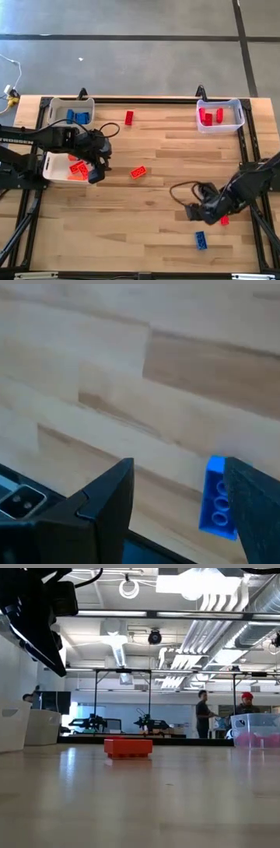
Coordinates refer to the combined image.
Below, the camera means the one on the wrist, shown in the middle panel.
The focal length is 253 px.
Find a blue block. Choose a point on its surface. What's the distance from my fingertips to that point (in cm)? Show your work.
Where the fingertips would meet: at (182, 467), depth ≈ 10.9 cm
Blue block: at (217, 506), depth ≈ 20.3 cm
Forward = object depth - fingertip depth = 20.3 - 10.9 = 9.4 cm
Right of the fingertips ≈ 3.8 cm
Down from the fingertips ≈ 4.8 cm
Distance = √(forward² + right² + down²) = √(9.4² + 3.8² + 4.8²) = 11.2 cm
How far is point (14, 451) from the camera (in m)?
0.325
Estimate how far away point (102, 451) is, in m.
0.262
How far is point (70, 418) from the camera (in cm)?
26.1
